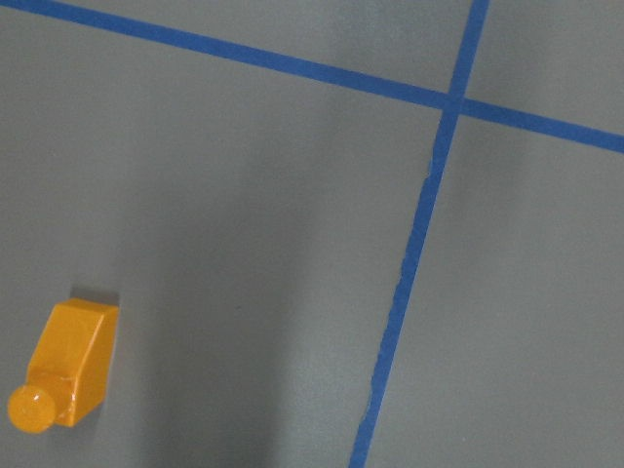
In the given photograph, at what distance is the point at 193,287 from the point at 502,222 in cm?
19.7

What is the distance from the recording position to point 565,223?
0.904 ft

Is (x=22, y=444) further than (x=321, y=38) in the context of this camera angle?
Yes

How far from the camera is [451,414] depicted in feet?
0.938

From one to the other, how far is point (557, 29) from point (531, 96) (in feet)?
0.136

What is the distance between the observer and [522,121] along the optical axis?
0.272m

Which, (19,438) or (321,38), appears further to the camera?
(19,438)

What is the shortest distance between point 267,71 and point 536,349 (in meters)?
0.240

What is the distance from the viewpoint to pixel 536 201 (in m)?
0.275

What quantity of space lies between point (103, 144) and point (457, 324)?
248 millimetres

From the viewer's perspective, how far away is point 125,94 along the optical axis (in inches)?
10.97

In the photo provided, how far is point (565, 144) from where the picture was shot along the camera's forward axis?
272 millimetres

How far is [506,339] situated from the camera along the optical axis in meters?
0.282

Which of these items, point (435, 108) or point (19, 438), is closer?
point (435, 108)

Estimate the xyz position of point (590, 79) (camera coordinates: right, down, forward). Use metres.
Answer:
(0.166, -0.092, 0.269)

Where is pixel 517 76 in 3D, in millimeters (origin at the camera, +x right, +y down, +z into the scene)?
(122, -94, 270)

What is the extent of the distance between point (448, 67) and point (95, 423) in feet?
1.044

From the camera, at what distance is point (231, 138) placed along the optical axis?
27.9 centimetres

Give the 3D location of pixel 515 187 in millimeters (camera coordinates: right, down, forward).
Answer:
(123, -27, 275)

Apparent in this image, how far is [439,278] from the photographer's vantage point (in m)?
0.280

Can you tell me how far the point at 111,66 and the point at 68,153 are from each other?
2.38 inches
